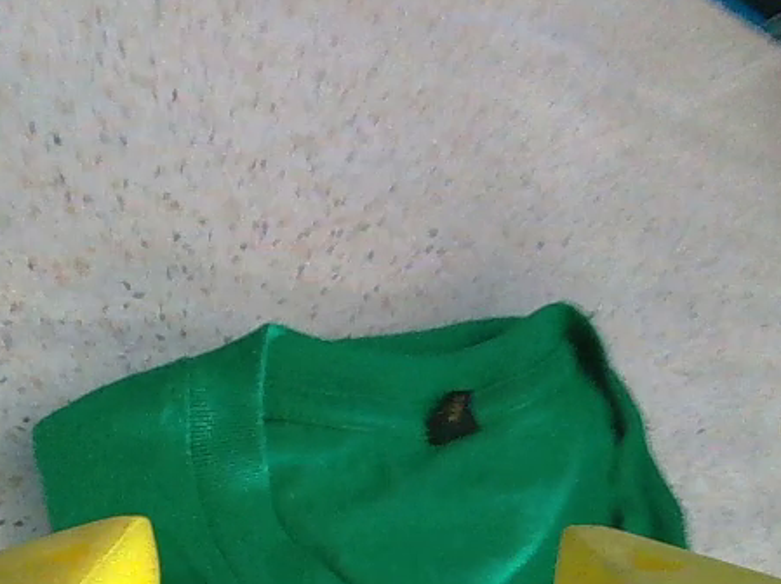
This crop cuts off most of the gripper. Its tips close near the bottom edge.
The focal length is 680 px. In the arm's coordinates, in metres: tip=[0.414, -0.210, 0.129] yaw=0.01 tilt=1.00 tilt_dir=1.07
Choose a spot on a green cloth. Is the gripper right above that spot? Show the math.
Green cloth: pixel (359, 570)
Going straight down, the gripper lands at: (98, 557)
Offset right in the image: about 0.052 m
Offset up in the image: about -0.003 m
Image right, in the arm's axes = (cos(yaw), sin(yaw)) = (cos(0.01), sin(0.01)) = (1.000, 0.010)
Image up, in the arm's axes = (-sin(yaw), cos(yaw)) = (-0.010, 1.000)
Move = offset right * image right + offset up * image up = 0.052 * (1.000, 0.010) + (-0.003) * (-0.010, 1.000) = (0.052, -0.002) m
Target = tip + move = (0.414, -0.210) + (0.052, -0.002) = (0.466, -0.212) m
Distance to move = sqrt(0.052^2 + (-0.002)^2) = 0.052 m
Lined up (within 0.02 m)? 0.052 >= 0.02, so no
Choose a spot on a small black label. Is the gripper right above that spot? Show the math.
Small black label: pixel (453, 423)
Going straight down, the gripper lands at: (98, 557)
Offset right in the image: about 0.084 m
Offset up in the image: about 0.039 m
Image right, in the arm's axes = (cos(yaw), sin(yaw)) = (cos(0.01), sin(0.01)) = (1.000, 0.010)
Image up, in the arm's axes = (-sin(yaw), cos(yaw)) = (-0.010, 1.000)
Move = offset right * image right + offset up * image up = 0.084 * (1.000, 0.010) + 0.039 * (-0.010, 1.000) = (0.084, 0.040) m
Target = tip + move = (0.414, -0.210) + (0.084, 0.040) = (0.498, -0.170) m
Distance to move = sqrt(0.084^2 + 0.040^2) = 0.093 m
Lined up (within 0.02 m)? 0.093 >= 0.02, so no
